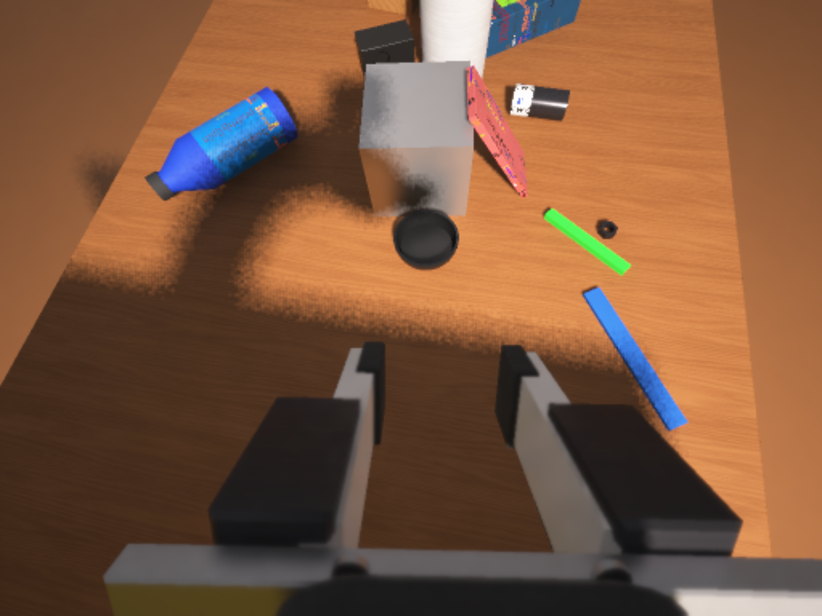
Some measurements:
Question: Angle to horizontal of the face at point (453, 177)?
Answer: 90°.

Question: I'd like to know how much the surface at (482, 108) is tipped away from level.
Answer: 57°.

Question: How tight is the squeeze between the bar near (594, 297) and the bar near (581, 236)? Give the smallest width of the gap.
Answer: 2.8 centimeters.

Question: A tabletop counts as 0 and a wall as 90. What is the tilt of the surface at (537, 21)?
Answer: 90°.

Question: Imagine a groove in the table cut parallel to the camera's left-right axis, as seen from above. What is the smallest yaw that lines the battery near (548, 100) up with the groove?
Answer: 14°.

